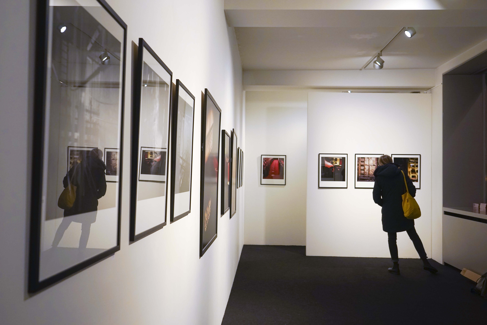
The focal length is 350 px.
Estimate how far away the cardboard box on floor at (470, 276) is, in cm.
541.4
